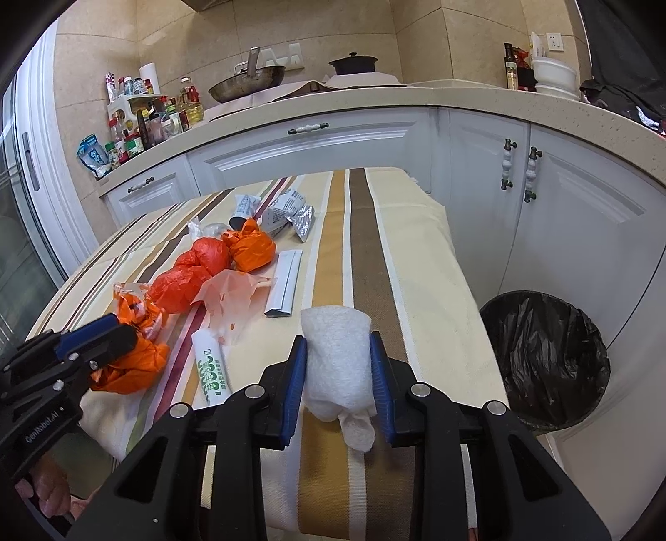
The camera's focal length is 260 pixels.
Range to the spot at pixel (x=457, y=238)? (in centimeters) 78.2
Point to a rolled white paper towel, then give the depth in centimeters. (x=337, y=366), 9.6 cm
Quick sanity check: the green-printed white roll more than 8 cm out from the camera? yes
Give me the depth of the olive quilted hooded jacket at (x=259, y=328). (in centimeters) can't see any olive quilted hooded jacket
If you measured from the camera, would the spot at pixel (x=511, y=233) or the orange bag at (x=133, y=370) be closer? orange bag at (x=133, y=370)
